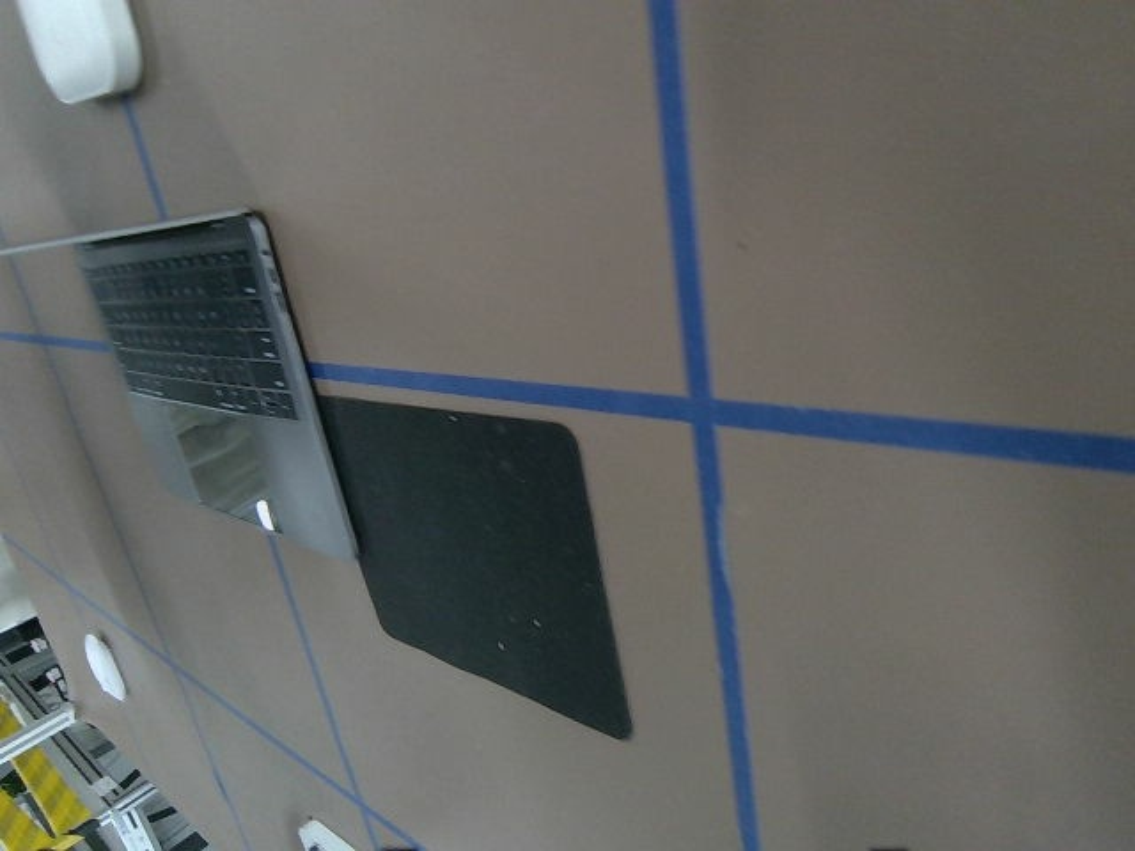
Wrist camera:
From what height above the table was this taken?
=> approx. 0.217m
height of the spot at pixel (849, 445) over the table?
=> approx. 0.000m
